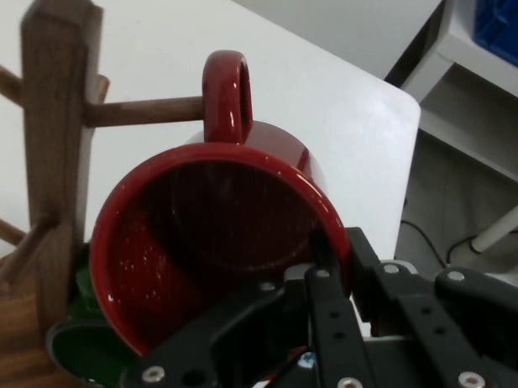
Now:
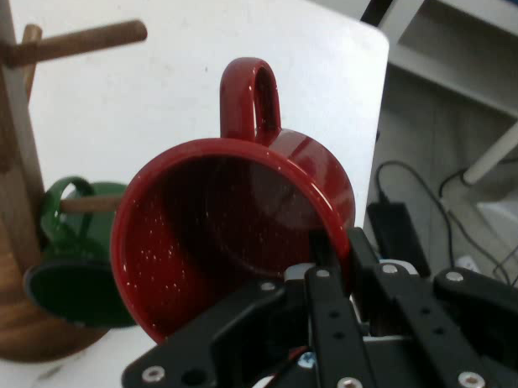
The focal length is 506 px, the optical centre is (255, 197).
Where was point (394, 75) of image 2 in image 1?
hidden
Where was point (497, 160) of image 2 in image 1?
[508, 231]
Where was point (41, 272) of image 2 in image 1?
[69, 331]
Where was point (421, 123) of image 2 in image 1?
[433, 185]
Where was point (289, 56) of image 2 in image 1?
[323, 113]
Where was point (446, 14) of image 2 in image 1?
[467, 82]
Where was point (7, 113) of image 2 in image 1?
[74, 170]
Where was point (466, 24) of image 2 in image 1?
[486, 94]
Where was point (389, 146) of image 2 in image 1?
hidden
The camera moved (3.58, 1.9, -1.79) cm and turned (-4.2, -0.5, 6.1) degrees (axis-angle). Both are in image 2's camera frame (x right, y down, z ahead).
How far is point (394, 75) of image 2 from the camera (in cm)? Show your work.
Match in image 1: hidden, so can't triangulate
Depth by eye ≈ 167.6 cm
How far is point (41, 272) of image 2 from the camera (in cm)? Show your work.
Match in image 1: (69, 331)
Lens distortion: small
Without the rotation = (69, 331) rotated by (4.2, 0.5, -6.1) degrees = (90, 310)
Parallax in x = 90 - 41 = 49 px
Pixels from centre = 90 - 255 = -165 px
Depth = (focal length * move right - pixels from centre * move ahead) / parallax = (506 * 3.58 - (-165) * (-1.79)) / 49 = (1811.48 - 295.35) / 49 = 1516.13 / 49 = 30.9 cm
